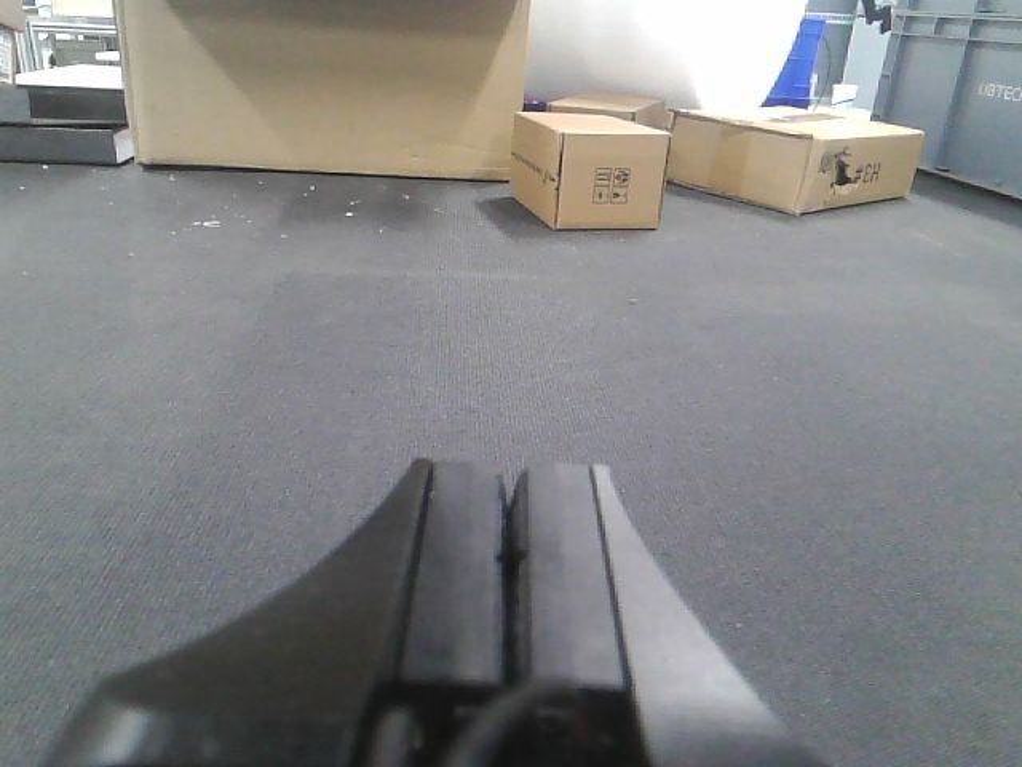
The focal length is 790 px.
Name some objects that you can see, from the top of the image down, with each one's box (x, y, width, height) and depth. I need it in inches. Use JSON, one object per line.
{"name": "large cardboard box", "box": [115, 0, 414, 179], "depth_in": 36.2}
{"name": "gray plastic crate", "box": [875, 0, 147, 197], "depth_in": 43.9}
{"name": "flat cardboard box", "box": [16, 64, 112, 61], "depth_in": 36.2}
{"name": "small cardboard box", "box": [548, 91, 123, 38], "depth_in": 39.2}
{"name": "small cardboard box", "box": [667, 107, 256, 107], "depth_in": 34.9}
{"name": "small cardboard box", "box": [511, 112, 160, 117], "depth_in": 29.6}
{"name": "flat cardboard box", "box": [0, 120, 134, 46], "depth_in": 34.9}

